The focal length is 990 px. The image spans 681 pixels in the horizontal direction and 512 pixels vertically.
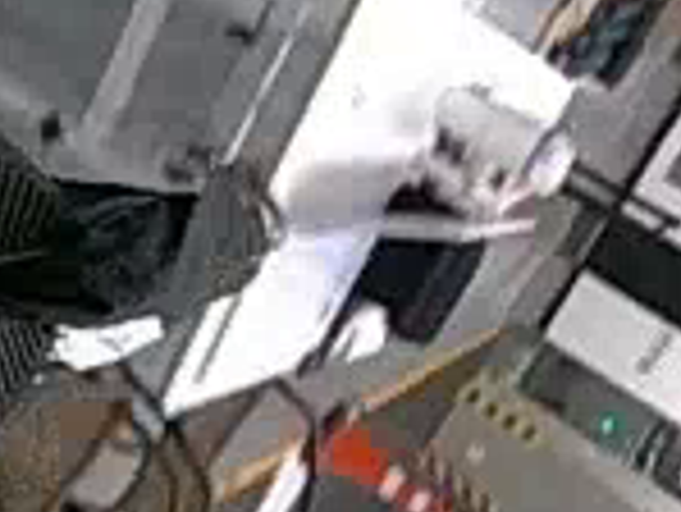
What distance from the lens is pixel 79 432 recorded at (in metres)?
1.721

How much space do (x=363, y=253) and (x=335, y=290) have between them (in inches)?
2.77

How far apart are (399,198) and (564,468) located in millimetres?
6942

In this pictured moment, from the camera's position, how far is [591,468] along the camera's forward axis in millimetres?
8040

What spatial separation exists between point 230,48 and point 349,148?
1118mm

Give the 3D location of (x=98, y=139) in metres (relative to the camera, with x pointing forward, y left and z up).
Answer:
(1.345, 0.325, 0.156)

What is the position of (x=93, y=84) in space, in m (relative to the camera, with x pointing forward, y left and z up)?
(1.954, 0.480, 0.333)

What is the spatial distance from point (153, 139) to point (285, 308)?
999 millimetres

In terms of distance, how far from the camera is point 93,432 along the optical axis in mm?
1762

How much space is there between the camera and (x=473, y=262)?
155.3 centimetres

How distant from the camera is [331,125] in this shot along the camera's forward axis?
1190 mm

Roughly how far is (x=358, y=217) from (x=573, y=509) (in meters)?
7.165

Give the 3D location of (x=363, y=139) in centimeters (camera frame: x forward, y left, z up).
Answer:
(129.4, -3.0, 15.1)

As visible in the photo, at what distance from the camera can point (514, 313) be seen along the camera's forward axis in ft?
30.393

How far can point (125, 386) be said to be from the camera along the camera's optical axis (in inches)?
69.35

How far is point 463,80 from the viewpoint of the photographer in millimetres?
1504

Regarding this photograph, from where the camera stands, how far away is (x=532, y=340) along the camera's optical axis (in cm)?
1056.4

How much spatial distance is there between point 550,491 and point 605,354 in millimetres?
2666
